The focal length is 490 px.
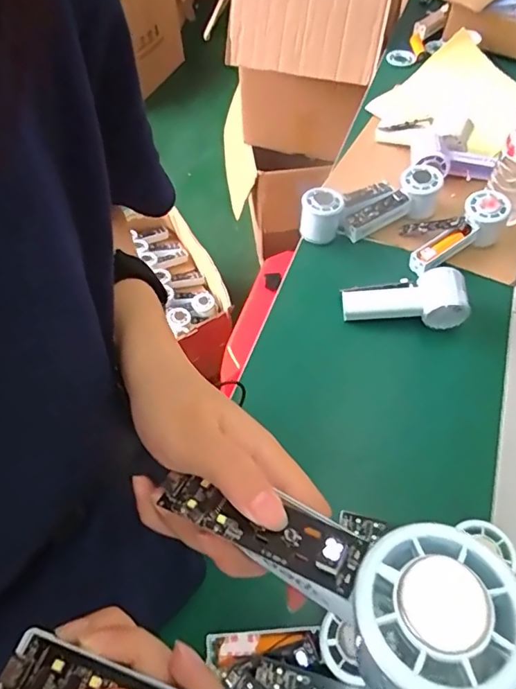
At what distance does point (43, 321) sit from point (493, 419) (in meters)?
0.53

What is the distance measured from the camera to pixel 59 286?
22.6cm

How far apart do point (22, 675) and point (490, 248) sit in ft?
2.37

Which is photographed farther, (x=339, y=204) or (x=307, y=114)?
(x=307, y=114)

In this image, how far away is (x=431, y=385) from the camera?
24.68 inches

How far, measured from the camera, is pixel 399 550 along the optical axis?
194mm

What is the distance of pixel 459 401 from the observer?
606 mm

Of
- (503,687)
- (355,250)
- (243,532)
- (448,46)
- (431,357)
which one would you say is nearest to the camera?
(503,687)

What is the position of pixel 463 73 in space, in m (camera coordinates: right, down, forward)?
(0.368, -0.485, 0.862)

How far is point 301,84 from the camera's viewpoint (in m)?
1.14

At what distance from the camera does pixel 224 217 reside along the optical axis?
5.557 feet

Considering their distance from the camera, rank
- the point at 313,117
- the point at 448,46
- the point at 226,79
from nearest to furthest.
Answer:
1. the point at 448,46
2. the point at 313,117
3. the point at 226,79

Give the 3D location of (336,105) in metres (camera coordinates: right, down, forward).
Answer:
(0.178, -0.541, 1.101)

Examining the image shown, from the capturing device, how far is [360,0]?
0.95 m

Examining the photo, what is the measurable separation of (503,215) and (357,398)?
0.31m

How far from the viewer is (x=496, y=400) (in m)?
0.59

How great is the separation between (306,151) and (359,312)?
0.76 m

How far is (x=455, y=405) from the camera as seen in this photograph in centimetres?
60.8

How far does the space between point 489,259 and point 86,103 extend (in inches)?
25.30

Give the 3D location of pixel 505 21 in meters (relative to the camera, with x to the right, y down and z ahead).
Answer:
(0.457, -0.597, 0.886)

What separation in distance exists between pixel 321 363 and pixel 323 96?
73.0cm

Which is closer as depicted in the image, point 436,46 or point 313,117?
point 436,46

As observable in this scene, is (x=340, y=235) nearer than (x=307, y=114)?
Yes
